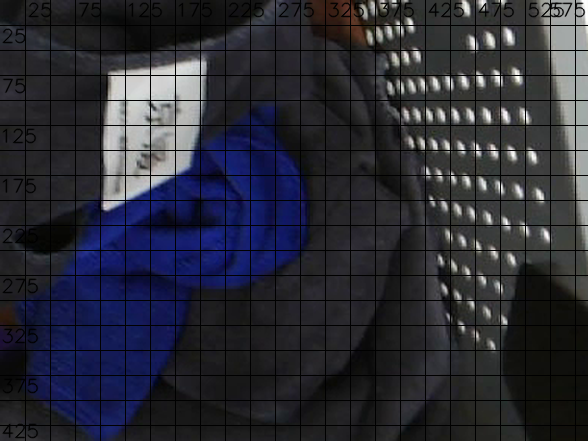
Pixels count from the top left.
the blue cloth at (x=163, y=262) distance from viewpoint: 10.0 inches
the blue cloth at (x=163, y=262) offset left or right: 0.9 inches to the left
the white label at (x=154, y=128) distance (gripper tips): 2.7 inches
